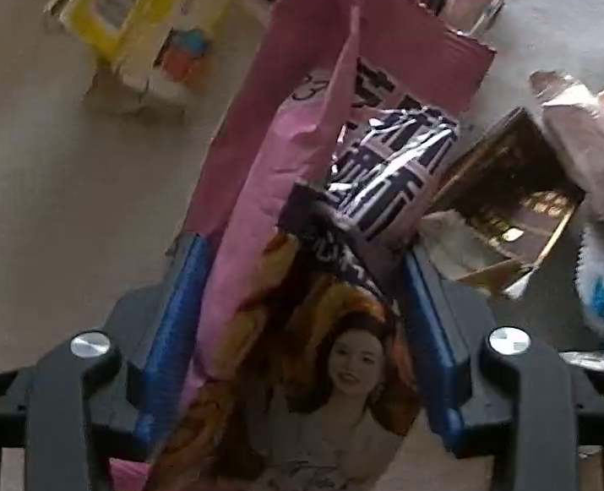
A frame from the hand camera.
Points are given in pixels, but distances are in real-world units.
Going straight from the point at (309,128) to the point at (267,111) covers 13 millimeters.
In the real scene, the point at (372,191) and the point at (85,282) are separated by 107 millimeters, point to point.
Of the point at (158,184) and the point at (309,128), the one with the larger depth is the point at (158,184).
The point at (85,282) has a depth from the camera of 164 millimeters.
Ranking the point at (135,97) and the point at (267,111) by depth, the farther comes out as the point at (135,97).
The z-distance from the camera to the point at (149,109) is 186 millimeters.
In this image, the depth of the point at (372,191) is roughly 108 millimeters.
